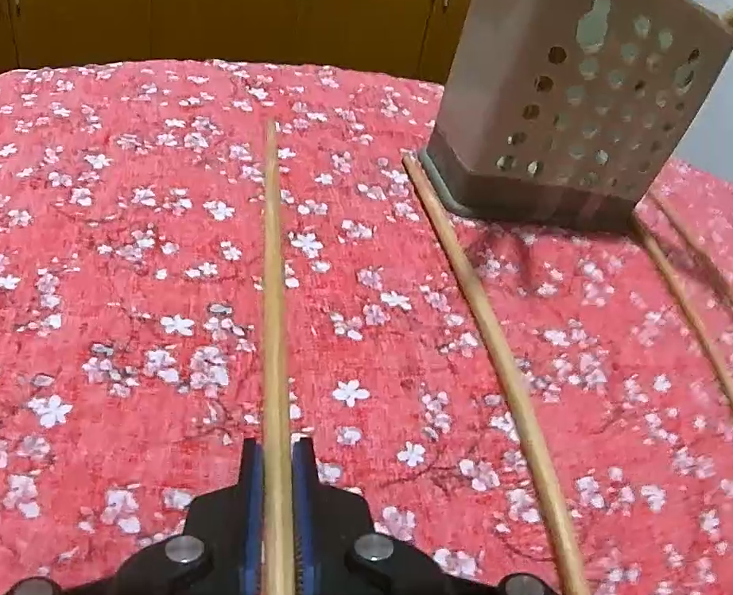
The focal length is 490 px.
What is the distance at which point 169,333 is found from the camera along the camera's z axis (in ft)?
0.485

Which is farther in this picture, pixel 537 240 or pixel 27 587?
pixel 537 240

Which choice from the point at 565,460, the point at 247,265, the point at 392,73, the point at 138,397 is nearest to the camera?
the point at 138,397

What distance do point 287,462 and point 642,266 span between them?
0.234 meters

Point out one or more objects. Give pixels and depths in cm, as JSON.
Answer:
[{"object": "pale wooden chopstick", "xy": [274, 292], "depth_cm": 16.3}]

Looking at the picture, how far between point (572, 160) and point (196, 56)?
1.235m

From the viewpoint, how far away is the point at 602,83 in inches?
7.24

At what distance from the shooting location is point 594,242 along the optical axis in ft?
0.825

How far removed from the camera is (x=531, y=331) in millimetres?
189

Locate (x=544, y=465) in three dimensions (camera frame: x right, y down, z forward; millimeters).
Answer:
(59, 52, 145)

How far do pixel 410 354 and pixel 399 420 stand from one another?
0.087 ft

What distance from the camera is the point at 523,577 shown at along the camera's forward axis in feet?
0.234

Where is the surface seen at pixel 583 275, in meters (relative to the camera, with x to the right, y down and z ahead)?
(0.109, -0.012, 0.226)

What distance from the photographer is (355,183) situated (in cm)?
22.7

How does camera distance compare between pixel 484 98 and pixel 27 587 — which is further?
pixel 484 98

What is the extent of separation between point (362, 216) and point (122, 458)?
140mm

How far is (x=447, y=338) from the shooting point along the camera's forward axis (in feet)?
0.577

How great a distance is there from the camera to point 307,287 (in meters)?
0.176
